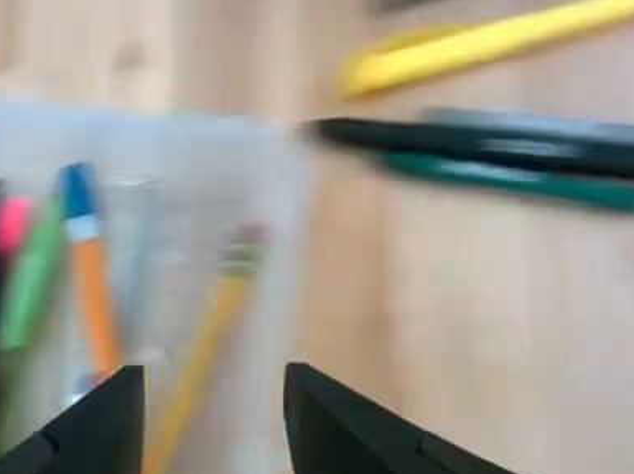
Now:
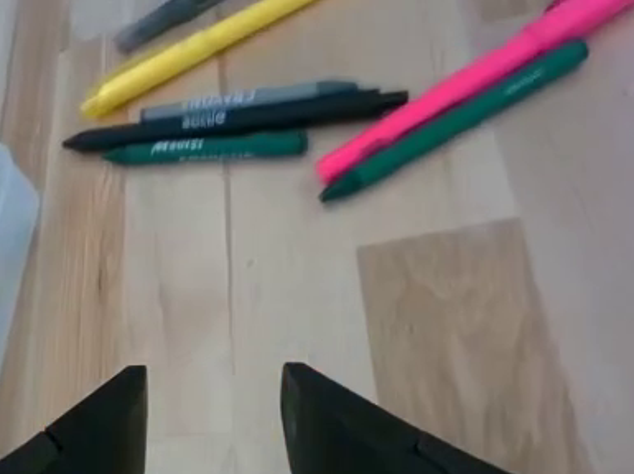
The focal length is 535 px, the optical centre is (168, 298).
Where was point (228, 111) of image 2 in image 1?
[562, 141]
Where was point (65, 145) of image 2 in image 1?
[316, 129]
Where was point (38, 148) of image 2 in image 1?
[256, 118]
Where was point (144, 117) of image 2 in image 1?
[430, 119]
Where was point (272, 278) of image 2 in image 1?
[607, 357]
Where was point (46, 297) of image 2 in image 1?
[297, 326]
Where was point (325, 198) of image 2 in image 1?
out of view
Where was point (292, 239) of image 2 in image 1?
[631, 315]
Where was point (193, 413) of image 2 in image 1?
out of view
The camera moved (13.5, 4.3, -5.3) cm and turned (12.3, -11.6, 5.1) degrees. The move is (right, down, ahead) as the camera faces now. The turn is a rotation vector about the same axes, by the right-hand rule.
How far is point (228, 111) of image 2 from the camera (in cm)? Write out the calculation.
Same point in image 1: (562, 141)
Lens distortion: small
With the camera's turn undone = (562, 141) rotated by (-12.3, 11.6, -5.1) degrees = (719, 199)
Parallax in x = 719 - 228 = 491 px
Pixels from centre = 719 - 168 = 551 px
Depth = (focal length * move right - pixels from centre * move ahead) / parallax = (535 * 13.5 - 551 * (-5.3)) / 491 = (7222.5 - (-2920.3)) / 491 = 10142.8 / 491 = 20.7 cm
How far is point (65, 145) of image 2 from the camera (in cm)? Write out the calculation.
Same point in image 1: (316, 129)
Lens distortion: small
With the camera's turn undone = (316, 129) rotated by (-12.3, 11.6, -5.1) degrees = (419, 224)
Parallax in x = 419 - 65 = 354 px
Pixels from centre = 419 - 168 = 251 px
Depth = (focal length * move right - pixels from centre * move ahead) / parallax = (535 * 13.5 - 251 * (-5.3)) / 354 = (7222.5 - (-1330.3)) / 354 = 8552.8 / 354 = 24.2 cm
